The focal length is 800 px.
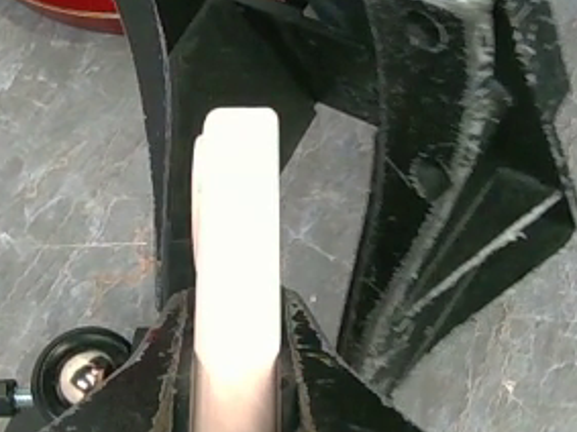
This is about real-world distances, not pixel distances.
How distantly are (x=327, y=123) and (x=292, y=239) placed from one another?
0.070 metres

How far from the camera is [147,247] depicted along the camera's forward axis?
40.8 centimetres

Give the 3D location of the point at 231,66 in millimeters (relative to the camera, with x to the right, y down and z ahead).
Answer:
(-15, -40, 210)

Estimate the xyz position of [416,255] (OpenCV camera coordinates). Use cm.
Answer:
(2.6, 0.8, 16.5)

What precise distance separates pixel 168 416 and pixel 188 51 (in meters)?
0.124

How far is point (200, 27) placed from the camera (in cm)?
19.8

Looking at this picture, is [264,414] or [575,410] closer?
[264,414]

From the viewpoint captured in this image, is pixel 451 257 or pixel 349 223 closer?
pixel 451 257

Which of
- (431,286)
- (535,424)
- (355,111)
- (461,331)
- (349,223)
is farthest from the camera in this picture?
(349,223)

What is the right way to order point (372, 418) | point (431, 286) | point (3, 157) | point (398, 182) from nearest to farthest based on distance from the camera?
point (372, 418), point (398, 182), point (431, 286), point (3, 157)

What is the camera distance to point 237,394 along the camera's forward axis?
0.340 ft

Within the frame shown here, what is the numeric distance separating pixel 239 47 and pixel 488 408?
21.7cm

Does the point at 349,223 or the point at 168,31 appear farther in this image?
the point at 349,223

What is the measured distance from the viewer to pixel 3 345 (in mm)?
393

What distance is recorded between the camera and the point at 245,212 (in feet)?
0.389

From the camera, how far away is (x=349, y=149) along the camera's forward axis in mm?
421

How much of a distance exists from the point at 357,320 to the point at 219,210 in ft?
0.226

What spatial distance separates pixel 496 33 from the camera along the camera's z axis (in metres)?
0.134

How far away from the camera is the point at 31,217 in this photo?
1.393 ft

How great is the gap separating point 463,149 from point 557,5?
34.0 centimetres

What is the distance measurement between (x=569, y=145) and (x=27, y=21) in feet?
1.072

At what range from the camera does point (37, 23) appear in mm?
488

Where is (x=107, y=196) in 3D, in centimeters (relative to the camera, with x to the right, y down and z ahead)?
(-9.7, -1.0, 42.5)
